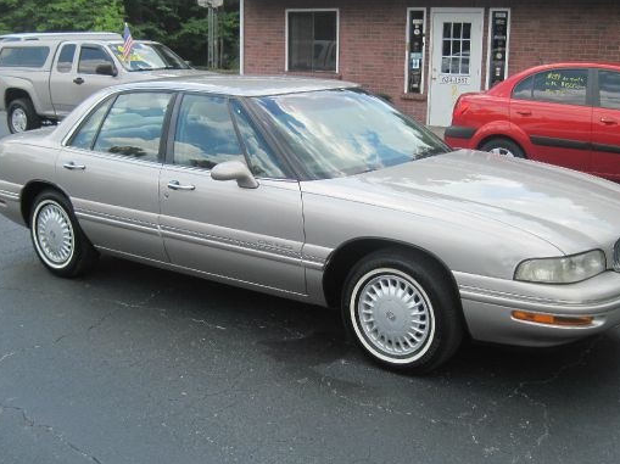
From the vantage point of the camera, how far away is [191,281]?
602 centimetres

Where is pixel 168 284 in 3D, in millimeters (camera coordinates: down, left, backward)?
(384, 1036, -5989)

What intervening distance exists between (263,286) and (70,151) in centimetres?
199

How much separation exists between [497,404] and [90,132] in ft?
11.4

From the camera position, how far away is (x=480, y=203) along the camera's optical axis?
4216 mm

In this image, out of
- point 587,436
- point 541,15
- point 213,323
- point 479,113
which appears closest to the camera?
point 587,436

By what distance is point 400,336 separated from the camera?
14.0 feet

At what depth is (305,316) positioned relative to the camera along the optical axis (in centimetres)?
529

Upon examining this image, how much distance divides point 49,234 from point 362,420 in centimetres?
320

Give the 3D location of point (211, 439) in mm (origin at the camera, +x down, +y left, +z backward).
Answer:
(932, 444, -3689)

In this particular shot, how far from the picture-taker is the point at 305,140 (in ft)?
15.8

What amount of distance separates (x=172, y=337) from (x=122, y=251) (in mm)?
952

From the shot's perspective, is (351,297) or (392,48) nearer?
(351,297)

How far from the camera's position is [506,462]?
3.46m

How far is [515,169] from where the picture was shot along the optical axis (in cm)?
502

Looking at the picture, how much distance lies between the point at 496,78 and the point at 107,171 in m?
10.4

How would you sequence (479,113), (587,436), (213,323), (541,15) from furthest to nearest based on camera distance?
(541,15)
(479,113)
(213,323)
(587,436)

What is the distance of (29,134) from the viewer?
645cm

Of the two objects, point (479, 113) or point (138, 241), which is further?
point (479, 113)

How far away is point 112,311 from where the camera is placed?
540 centimetres

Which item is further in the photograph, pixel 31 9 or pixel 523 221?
pixel 31 9

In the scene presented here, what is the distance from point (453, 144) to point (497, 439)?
6559mm

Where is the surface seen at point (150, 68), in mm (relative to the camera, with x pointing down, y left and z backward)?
(-2835, 2770, -14090)
